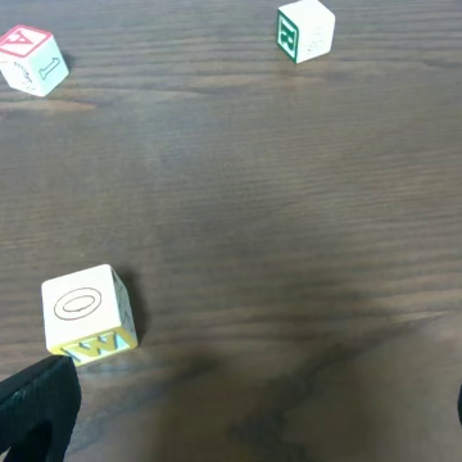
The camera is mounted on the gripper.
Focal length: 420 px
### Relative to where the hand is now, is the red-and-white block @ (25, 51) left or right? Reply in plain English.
To bring the tool in line with the red-and-white block @ (25, 51), nudge it left.

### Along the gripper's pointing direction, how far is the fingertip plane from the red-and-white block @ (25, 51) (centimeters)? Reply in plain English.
The red-and-white block @ (25, 51) lies ahead of the gripper tips, along the gripper axis, by 21.4 cm.

